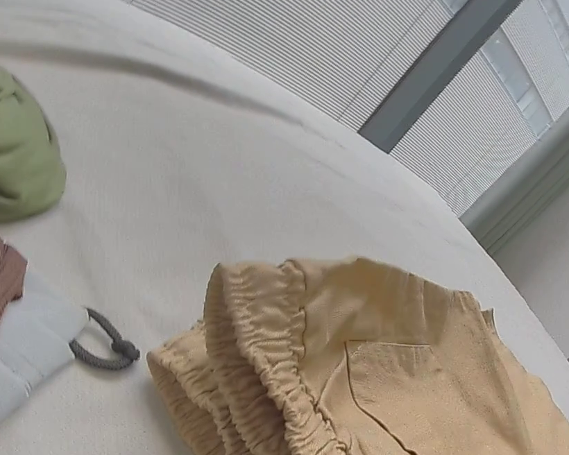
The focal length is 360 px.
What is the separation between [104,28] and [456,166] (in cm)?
159.8

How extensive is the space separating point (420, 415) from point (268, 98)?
0.661 meters

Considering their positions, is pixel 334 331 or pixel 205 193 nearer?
pixel 334 331

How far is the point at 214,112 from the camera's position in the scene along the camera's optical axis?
1.508ft

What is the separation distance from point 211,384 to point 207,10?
121.2cm

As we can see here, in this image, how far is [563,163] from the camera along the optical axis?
5.321 feet

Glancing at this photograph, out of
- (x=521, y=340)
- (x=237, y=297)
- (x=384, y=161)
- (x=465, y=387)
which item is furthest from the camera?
(x=384, y=161)

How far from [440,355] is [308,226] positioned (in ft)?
0.561

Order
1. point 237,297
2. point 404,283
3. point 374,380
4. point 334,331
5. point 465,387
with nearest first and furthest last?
point 237,297
point 334,331
point 374,380
point 404,283
point 465,387

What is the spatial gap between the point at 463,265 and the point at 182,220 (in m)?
0.653

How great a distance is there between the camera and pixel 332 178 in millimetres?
543

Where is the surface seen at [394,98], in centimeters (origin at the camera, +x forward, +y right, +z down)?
(145.2, 44.0, -54.3)

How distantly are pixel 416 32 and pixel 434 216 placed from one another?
2.797ft

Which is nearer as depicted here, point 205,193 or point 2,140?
point 2,140

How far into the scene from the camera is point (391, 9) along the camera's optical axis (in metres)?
1.241

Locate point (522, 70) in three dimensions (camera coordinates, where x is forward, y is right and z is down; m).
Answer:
(1.416, 1.040, -0.764)

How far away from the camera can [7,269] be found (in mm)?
122

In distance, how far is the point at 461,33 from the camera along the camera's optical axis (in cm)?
128.3

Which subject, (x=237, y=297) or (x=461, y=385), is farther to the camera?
(x=461, y=385)

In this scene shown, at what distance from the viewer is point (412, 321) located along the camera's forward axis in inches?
9.26

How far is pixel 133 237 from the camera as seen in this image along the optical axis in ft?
0.653

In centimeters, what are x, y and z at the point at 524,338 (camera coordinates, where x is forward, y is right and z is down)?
(59.5, 47.6, 19.8)

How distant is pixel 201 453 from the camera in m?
0.114
